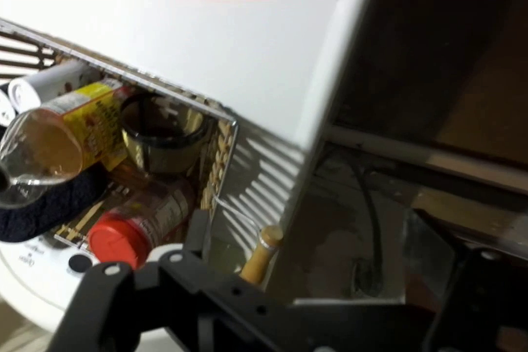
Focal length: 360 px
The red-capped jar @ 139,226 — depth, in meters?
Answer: Somewhere near 0.379m.
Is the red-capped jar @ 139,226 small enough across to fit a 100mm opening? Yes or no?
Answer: Yes
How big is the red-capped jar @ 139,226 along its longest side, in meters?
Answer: I'd put the red-capped jar @ 139,226 at 0.135m.
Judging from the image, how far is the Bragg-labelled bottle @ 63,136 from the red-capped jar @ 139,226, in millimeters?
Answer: The distance is about 117mm.
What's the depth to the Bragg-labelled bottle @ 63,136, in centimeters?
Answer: Close to 32.5cm.
